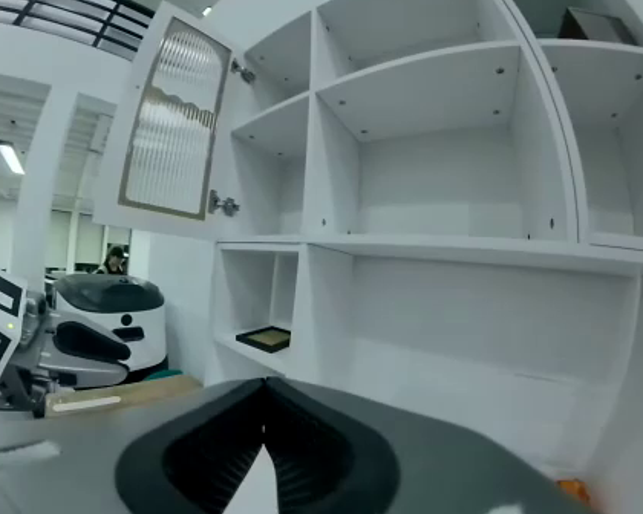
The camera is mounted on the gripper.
How much farther pixel (253, 367) is than pixel (179, 115) from the camera: 222 mm.
The nearer to the camera, of pixel (274, 222) and pixel (190, 191), is pixel (190, 191).
The estimated depth of pixel (215, 213) from the camera is 552 mm.
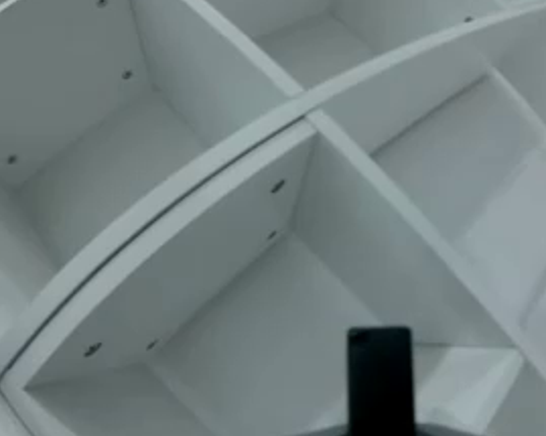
How much farther pixel (106, 132) is than pixel (179, 430) from the camera: 220 mm.
The nearer to the camera, of pixel (181, 398) and pixel (126, 47), is pixel (181, 398).
The estimated depth of pixel (266, 31) from the camera is 580 mm.
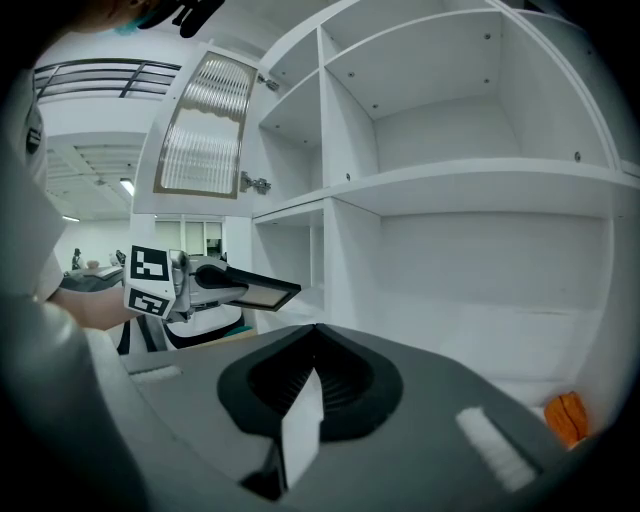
The nearer to the camera, of pixel (293, 277) and pixel (369, 220), is pixel (369, 220).
The estimated depth of pixel (333, 156) from the camera is 231 mm.
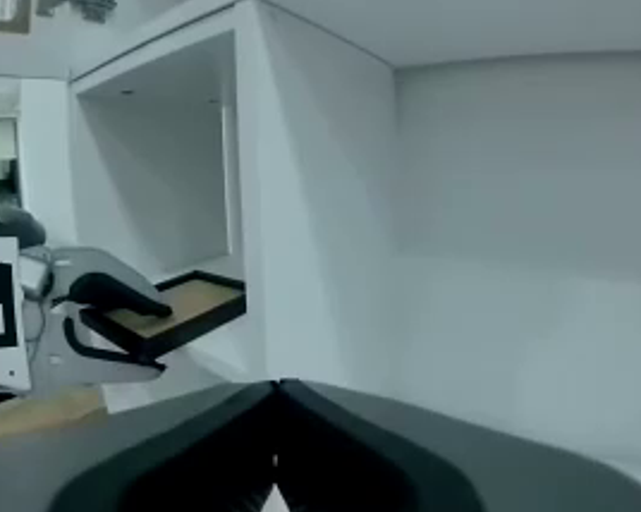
The estimated depth of pixel (182, 80) from the camera is 314 mm.
